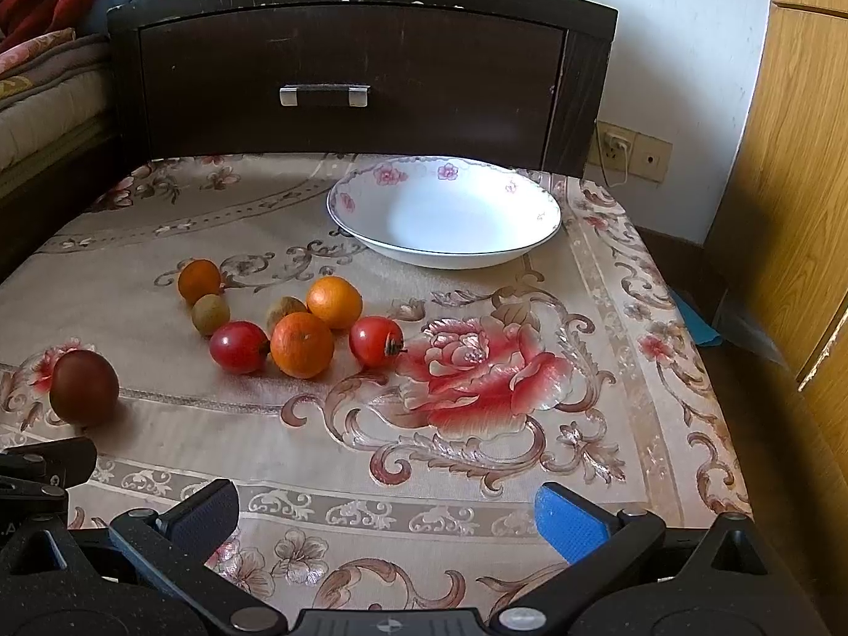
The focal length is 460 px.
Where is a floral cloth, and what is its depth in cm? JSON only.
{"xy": [387, 489], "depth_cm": 20.4}
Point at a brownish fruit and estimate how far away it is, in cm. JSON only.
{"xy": [82, 383], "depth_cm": 20.0}
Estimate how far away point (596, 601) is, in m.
0.06
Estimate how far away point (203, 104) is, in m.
0.41
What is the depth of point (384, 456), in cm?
21.6
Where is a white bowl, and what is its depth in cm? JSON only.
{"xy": [452, 213], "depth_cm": 37.7}
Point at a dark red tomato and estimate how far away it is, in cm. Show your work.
Location: (240, 347)
Endpoints: (239, 321), (239, 373)
Size in pixels = 373 − 321 = 52 px
Actual size ≈ 2.9 cm
Distance = focal length × actual size / size in pixels = 460 × 2.9 / 52 = 25.7 cm
